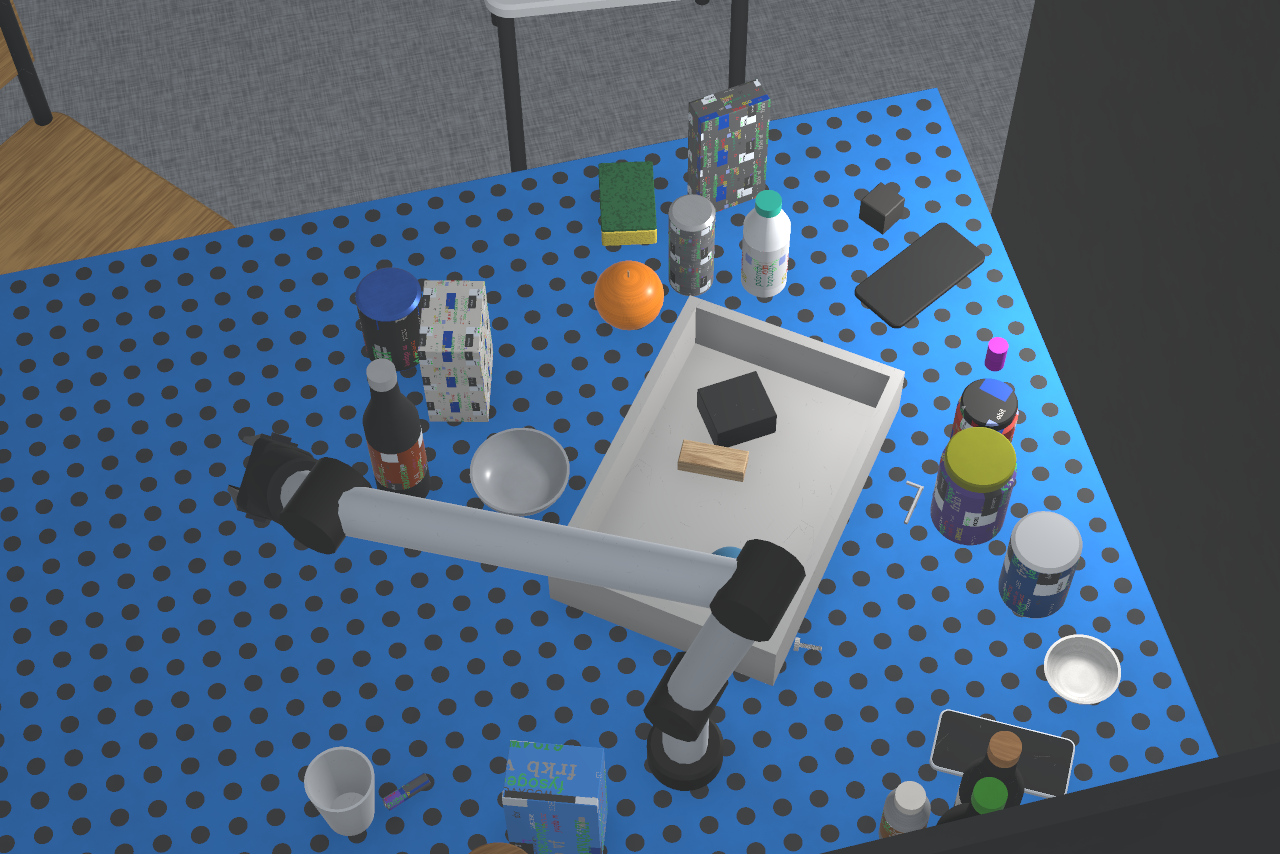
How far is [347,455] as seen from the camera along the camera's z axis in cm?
244.2

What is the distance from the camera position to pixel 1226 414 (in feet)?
7.64

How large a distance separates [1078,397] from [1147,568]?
0.25 m

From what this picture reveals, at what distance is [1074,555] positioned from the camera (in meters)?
2.24

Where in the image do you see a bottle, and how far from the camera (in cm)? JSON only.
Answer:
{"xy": [394, 435], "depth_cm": 228.3}

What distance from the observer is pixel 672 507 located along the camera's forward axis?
2.40 meters

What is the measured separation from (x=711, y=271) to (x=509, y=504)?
0.38 meters

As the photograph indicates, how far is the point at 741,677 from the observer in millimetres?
2291

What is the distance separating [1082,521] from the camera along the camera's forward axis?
2.39 metres

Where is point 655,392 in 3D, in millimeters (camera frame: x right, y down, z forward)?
(17, -38, 2414)

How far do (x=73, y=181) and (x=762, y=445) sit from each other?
1.33 meters

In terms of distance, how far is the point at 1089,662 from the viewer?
7.515ft

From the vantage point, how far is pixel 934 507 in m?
2.36

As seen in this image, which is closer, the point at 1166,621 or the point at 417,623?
the point at 417,623

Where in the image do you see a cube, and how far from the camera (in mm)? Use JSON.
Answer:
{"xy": [881, 208], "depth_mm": 2573}

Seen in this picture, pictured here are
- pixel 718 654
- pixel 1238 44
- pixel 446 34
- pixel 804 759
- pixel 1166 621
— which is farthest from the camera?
pixel 446 34

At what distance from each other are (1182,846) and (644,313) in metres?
1.00

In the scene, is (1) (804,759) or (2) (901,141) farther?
(2) (901,141)

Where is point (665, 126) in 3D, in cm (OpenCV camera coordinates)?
(4.6, -53.8, 387.7)
